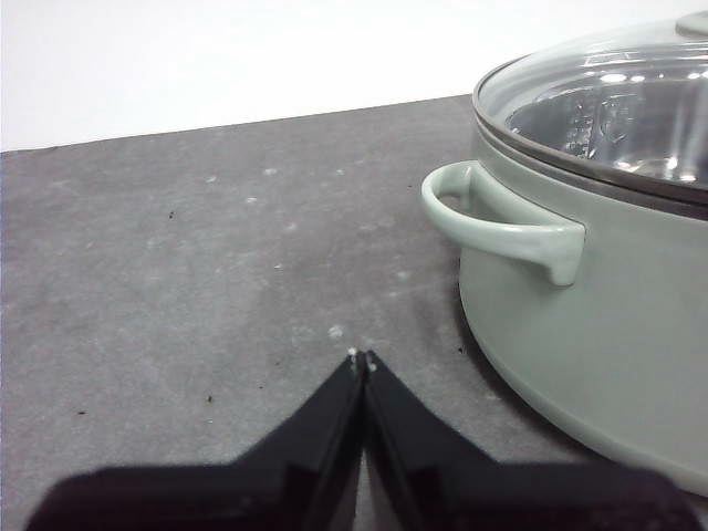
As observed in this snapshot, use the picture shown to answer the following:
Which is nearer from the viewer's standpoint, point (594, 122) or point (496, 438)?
point (496, 438)

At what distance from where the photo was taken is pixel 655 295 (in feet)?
0.554

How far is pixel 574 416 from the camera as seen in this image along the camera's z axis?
21.9 cm

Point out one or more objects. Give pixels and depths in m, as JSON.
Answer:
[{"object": "lid", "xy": [620, 101], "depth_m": 0.320}]

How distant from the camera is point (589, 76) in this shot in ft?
1.020

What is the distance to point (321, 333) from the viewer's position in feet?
1.071

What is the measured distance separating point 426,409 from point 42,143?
79.0cm

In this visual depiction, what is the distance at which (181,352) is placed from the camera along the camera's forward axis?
324 mm

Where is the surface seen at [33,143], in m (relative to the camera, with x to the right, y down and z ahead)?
(-0.460, -0.172, 0.706)

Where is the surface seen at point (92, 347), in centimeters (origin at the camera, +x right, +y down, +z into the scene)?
(-17.9, 5.4, 33.5)

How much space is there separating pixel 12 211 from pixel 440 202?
52.4 centimetres

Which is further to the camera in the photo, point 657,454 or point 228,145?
point 228,145

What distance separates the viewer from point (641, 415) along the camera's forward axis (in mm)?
193

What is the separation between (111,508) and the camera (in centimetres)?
5.2

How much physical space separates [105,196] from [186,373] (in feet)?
1.070

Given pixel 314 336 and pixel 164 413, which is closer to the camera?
pixel 164 413

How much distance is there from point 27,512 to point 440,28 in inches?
27.00

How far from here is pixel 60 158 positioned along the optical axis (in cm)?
66.8
